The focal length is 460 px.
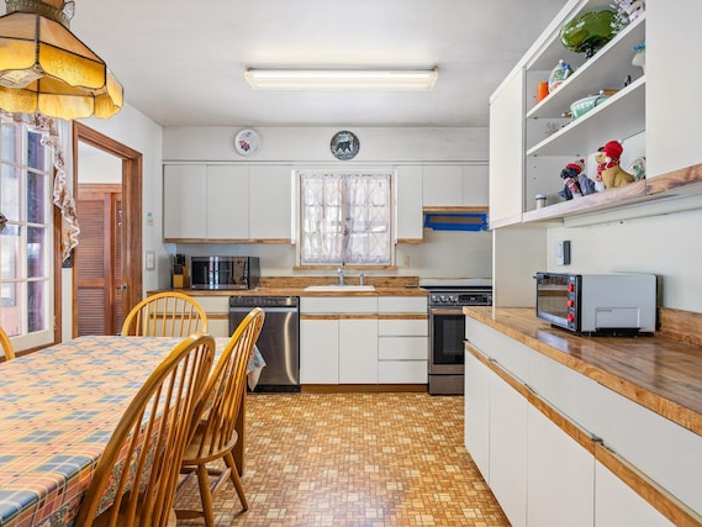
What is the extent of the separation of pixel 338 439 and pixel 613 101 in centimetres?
234

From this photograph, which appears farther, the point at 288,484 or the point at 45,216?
the point at 45,216

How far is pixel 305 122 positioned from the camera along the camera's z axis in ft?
13.6

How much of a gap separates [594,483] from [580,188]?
123 centimetres

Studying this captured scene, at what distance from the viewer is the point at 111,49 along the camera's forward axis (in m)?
2.73

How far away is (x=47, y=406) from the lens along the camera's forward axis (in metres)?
1.30

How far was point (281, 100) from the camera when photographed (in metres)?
3.53

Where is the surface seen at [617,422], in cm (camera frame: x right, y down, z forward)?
(63, 38, 108)

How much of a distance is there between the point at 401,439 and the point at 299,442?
64cm

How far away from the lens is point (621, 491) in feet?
3.44

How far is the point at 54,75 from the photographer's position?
1.37m

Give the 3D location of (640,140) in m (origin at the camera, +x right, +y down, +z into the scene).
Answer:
(1.17, -0.50, 1.84)

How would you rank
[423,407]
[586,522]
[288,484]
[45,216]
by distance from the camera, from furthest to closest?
[423,407], [45,216], [288,484], [586,522]

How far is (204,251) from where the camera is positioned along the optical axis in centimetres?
451

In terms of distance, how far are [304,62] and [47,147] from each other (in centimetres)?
161

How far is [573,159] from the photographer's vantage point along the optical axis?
231 cm

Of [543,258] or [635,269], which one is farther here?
[543,258]

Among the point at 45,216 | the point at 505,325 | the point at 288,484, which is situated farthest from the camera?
the point at 45,216

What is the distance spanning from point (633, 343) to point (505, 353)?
0.55 meters

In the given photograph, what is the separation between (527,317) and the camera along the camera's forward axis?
219cm

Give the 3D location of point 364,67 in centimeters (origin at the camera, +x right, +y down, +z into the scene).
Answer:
(9, -124, 292)

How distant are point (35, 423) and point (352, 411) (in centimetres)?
250
